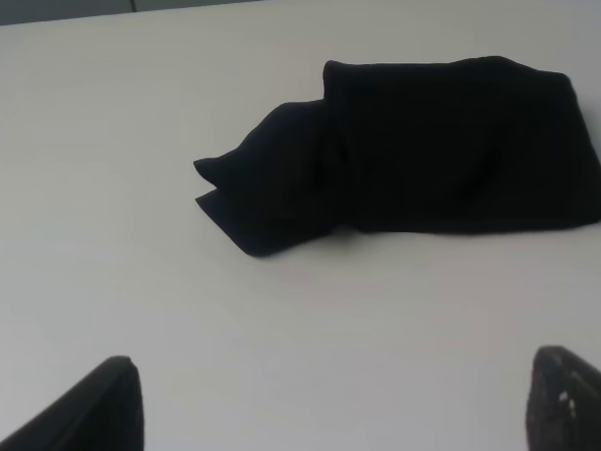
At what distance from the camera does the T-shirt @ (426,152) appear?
0.503 meters.

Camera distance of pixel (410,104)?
0.513 meters.

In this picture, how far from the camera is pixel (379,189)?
0.486 meters.

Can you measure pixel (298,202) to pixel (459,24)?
0.312 meters.

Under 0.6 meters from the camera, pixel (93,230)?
Yes.

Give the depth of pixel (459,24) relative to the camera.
0.636 meters.

